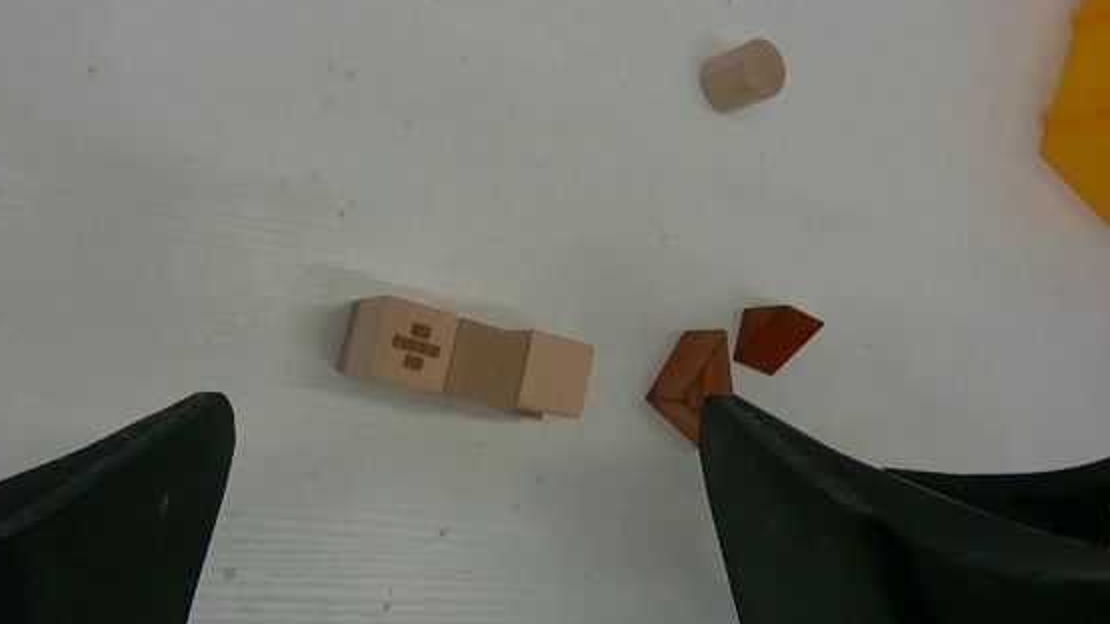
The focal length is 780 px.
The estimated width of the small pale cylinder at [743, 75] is 0.029 m.
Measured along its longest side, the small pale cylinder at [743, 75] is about 0.041 m.
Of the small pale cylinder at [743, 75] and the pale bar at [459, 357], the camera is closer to the pale bar.
